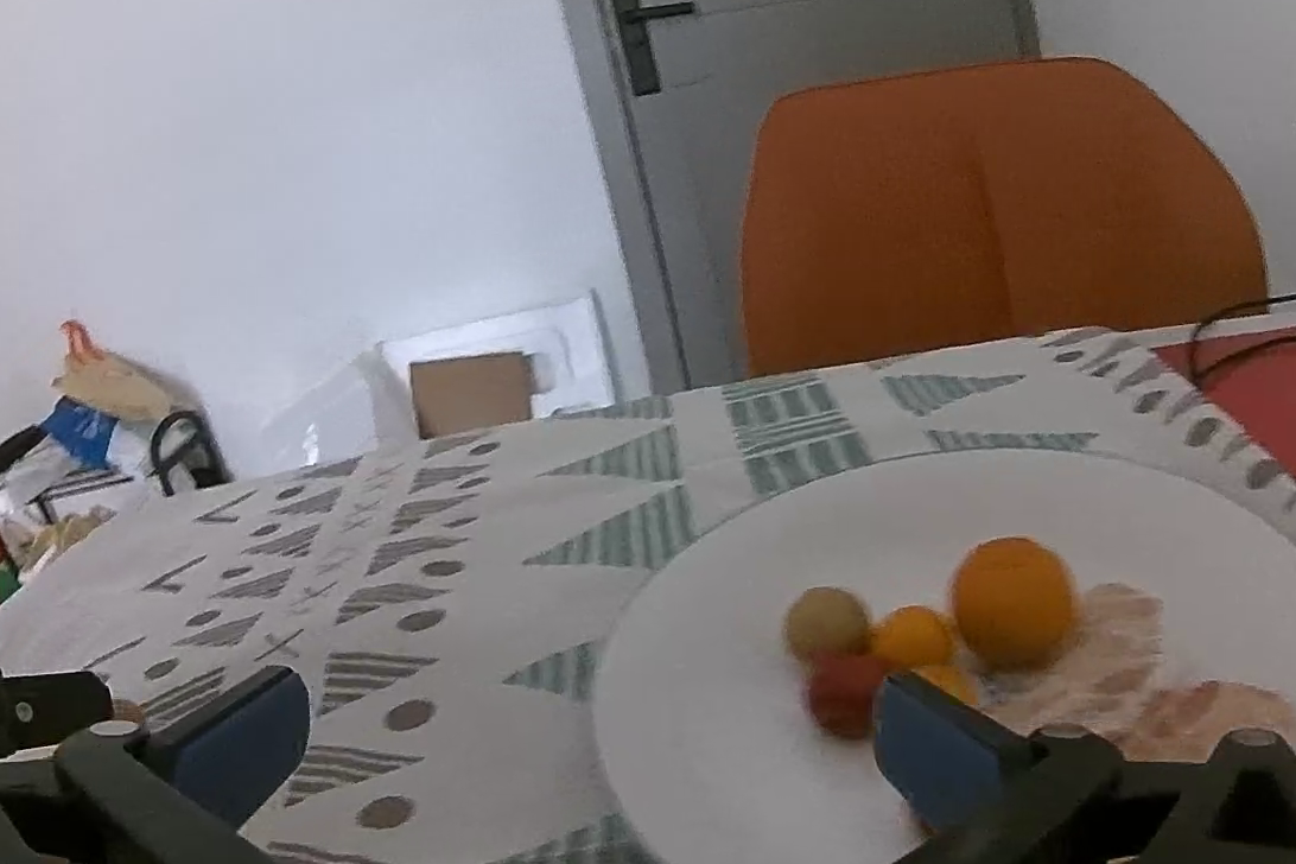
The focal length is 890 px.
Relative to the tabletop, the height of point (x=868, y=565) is 16mm.
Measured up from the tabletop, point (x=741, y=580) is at 26mm.
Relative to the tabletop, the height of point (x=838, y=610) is 23mm.
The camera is 181mm above the tabletop.
